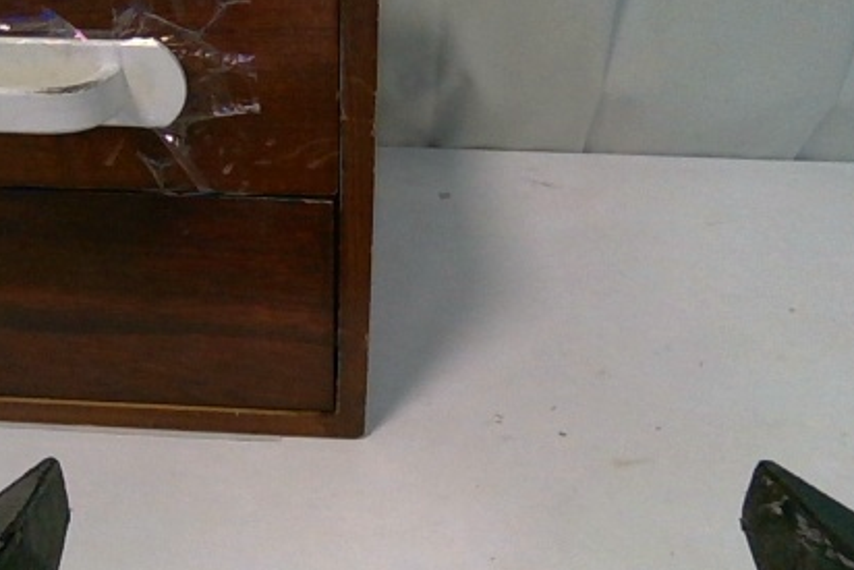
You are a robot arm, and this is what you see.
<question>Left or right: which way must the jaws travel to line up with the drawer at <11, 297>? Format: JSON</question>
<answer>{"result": "left"}</answer>
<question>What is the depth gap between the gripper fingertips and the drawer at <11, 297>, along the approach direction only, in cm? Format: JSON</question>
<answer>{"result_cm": 21.6}</answer>
